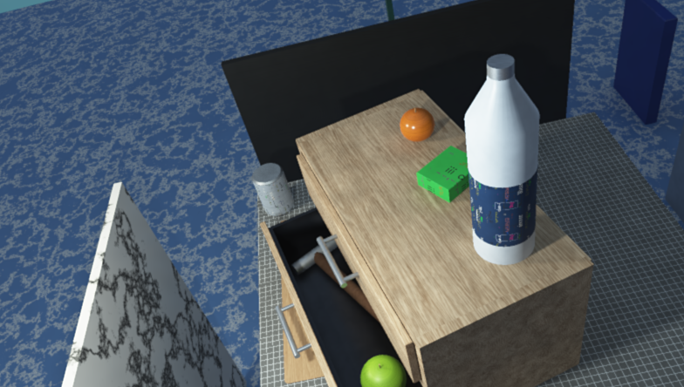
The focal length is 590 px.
Query: How far is it from the can near (273, 189) over to the box near (446, 174)?
Result: That's roughly 50 centimetres.
Query: What's the depth of pixel (434, 189) in this frame?
Result: 96 centimetres or so.
Query: Determine the distance from the bottle near (502, 166) to pixel (249, 275).
Result: My estimate is 188 centimetres.
Query: I need to know which of the can near (273, 189) and the box near (446, 174) is farther from the camera.
Result: The can is further away.
Query: Can you tell how far the bottle near (502, 166) is from the camera?
Result: I'd estimate 72 centimetres.
Query: Who's closer to the camera, pixel (620, 328) or pixel (249, 275)?
Result: Pixel (620, 328) is nearer the lens.
Query: Figure out whether pixel (342, 353) or pixel (571, 334) is nearer the camera.
Result: Pixel (571, 334), by the look of it.
Query: What distance separates pixel (458, 116) from the camera?
Result: I'd estimate 164 centimetres.
